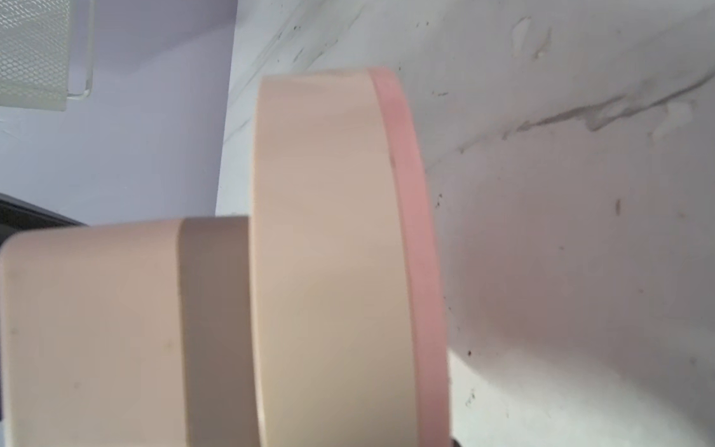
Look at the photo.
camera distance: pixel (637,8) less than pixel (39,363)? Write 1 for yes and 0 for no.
0
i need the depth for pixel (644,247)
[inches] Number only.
4.2
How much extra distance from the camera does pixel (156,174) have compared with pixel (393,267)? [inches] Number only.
16.4
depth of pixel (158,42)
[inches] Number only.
17.5
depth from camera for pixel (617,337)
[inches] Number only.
4.4
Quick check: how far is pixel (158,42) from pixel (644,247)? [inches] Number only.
18.7
